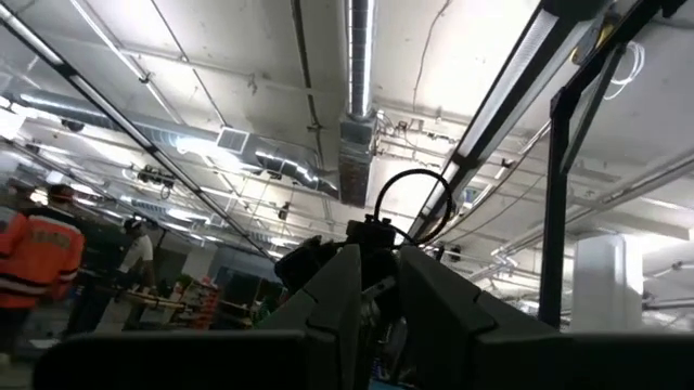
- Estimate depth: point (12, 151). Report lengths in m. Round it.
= 4.2
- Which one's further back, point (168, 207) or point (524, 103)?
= point (168, 207)
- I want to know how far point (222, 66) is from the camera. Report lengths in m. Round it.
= 2.7
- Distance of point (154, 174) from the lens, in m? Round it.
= 4.7
